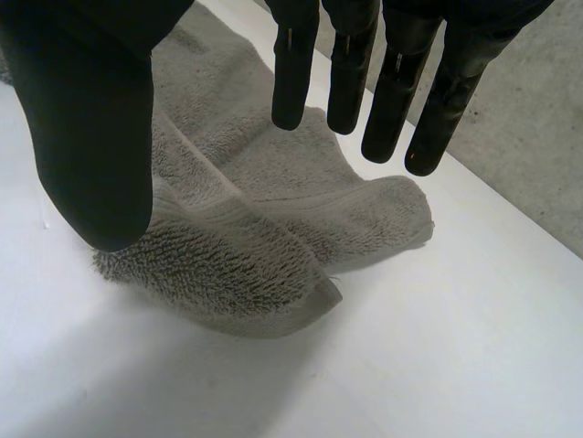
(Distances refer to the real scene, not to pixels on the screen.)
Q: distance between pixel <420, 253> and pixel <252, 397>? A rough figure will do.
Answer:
Roughly 0.22 metres in a straight line.
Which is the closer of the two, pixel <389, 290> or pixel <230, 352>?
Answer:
Pixel <230, 352>, by the look of it.
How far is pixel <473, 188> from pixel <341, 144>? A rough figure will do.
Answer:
Looks like 0.25 metres.
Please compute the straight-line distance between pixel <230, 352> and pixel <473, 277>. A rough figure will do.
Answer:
Just about 0.27 metres.
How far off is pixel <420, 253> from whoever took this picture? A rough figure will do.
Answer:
It's about 0.33 metres away.
